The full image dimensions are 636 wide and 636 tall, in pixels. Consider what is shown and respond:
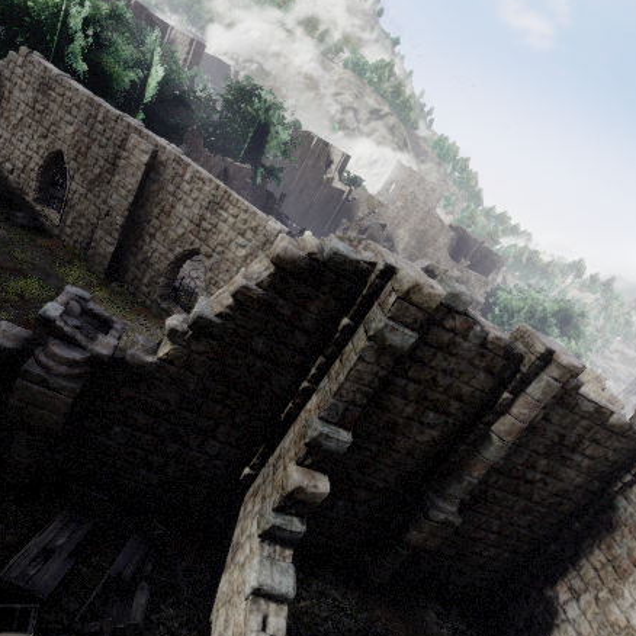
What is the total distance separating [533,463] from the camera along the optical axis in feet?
38.5

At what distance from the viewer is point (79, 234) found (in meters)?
22.7

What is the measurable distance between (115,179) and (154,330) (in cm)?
679

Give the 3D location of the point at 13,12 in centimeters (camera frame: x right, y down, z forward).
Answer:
(-1650, -1654, 2790)

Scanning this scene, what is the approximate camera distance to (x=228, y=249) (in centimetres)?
1966

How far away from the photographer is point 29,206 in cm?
2379

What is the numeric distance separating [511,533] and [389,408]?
610 centimetres

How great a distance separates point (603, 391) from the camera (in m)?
31.9

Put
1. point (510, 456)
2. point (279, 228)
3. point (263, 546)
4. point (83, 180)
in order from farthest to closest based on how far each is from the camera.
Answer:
point (83, 180)
point (279, 228)
point (510, 456)
point (263, 546)

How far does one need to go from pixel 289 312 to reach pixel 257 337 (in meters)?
0.85

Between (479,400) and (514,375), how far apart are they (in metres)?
0.99

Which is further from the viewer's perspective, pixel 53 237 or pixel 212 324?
pixel 53 237

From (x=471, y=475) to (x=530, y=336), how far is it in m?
3.65

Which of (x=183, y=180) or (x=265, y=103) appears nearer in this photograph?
(x=183, y=180)

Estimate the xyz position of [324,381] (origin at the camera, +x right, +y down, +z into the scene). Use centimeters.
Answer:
(17, 136, 969)

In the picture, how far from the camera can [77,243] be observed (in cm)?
2285

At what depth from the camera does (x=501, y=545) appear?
12929mm

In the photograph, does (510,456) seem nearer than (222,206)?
Yes

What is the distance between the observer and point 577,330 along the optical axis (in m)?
69.0

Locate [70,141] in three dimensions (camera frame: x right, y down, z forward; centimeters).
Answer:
(-1094, -774, 2213)

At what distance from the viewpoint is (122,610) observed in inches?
340

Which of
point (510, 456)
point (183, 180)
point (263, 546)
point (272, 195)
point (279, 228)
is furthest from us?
point (272, 195)

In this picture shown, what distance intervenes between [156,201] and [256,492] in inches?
584
